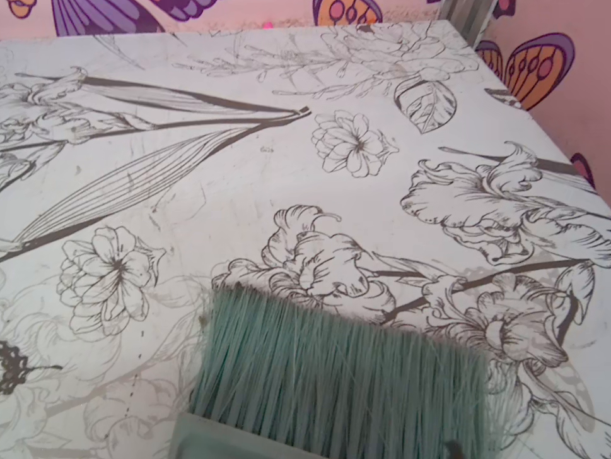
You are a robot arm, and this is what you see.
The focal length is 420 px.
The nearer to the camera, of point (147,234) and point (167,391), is point (167,391).
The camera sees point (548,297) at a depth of 0.243 m.
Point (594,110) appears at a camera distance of 0.359 m.
